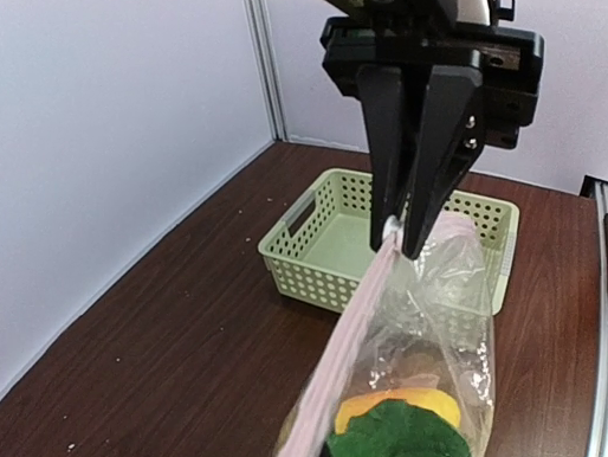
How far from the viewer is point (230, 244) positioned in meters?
0.645

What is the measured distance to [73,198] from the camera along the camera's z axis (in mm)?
551

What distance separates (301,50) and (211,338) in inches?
24.96

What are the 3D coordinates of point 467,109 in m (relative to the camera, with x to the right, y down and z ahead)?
(0.066, -0.048, 0.147)

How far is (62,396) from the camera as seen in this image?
44.0cm

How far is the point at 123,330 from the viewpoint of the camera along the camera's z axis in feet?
1.721

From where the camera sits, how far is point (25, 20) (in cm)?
41.1

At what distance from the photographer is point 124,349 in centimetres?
49.5

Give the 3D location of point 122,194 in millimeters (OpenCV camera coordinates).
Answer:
(-310, -60, 631)

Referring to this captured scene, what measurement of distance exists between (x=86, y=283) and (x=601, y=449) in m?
0.751

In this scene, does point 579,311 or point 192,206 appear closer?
point 579,311

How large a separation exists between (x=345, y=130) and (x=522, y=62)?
741mm

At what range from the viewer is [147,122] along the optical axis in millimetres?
643

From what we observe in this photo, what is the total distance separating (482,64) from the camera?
0.475ft

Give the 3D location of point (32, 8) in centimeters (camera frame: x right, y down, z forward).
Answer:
(-37.8, -31.5, 41.3)

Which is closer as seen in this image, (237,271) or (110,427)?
(110,427)

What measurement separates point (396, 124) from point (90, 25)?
0.570m

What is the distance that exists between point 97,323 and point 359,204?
0.451 meters

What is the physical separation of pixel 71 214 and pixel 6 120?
184 mm

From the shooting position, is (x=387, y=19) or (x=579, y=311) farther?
(x=579, y=311)

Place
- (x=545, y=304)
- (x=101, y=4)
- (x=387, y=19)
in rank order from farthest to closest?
(x=101, y=4) → (x=545, y=304) → (x=387, y=19)

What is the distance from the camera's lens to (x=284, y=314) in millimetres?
512

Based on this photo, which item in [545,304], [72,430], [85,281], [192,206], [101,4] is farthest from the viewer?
[192,206]
